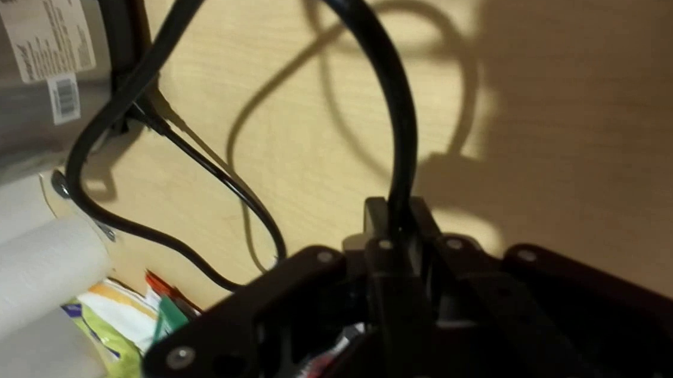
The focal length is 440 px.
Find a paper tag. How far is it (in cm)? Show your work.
Location: (39, 6)
Opposite edges: (8, 37), (84, 16)
Size in the image = sqrt((84 - 8)^2 + (37 - 16)^2) = 79 px
Real size: about 5.2 cm
Distance = focal length * real size / size in the image = 440 * 5.2 / 79 = 29.0 cm
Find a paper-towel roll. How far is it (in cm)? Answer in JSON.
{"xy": [2, 288], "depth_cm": 52.4}
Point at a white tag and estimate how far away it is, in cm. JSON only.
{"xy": [63, 84], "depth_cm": 32.2}
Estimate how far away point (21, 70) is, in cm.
29.4
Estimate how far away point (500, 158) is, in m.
0.242
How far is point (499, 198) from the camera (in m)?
0.251
